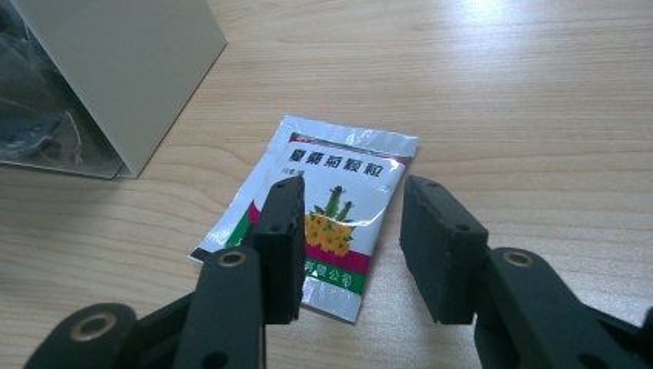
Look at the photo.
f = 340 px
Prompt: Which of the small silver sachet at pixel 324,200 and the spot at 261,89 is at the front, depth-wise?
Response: the small silver sachet at pixel 324,200

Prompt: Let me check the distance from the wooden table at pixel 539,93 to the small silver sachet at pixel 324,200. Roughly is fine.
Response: 0.11 meters

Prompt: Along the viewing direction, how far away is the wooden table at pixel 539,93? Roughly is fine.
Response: 0.15 meters

